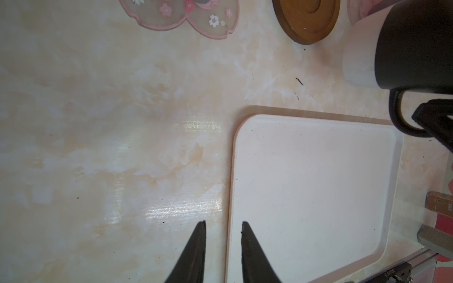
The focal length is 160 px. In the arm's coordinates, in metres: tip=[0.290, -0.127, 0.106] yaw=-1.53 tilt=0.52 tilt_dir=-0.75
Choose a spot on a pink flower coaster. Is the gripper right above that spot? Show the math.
Pink flower coaster: pixel (166, 20)
Spot straight below the gripper: (192, 177)
Error right in the picture ≈ -0.022 m
Error up in the picture ≈ 0.152 m
Picture right, in the arm's axes = (cos(yaw), sin(yaw)) = (cos(-1.53), sin(-1.53)) = (0.041, -0.999)
Picture up, in the arm's axes = (-sin(yaw), cos(yaw)) = (0.999, 0.041)
Move = error right × picture right + error up × picture up = -0.022 × (0.041, -0.999) + 0.152 × (0.999, 0.041) = (0.151, 0.028) m
Target = tip + move = (0.290, -0.127) + (0.151, 0.028) = (0.441, -0.099) m
Distance to move = √(0.151² + 0.028²) = 0.154 m
Lined up (within 0.02 m)? 0.154 ≥ 0.02, so no
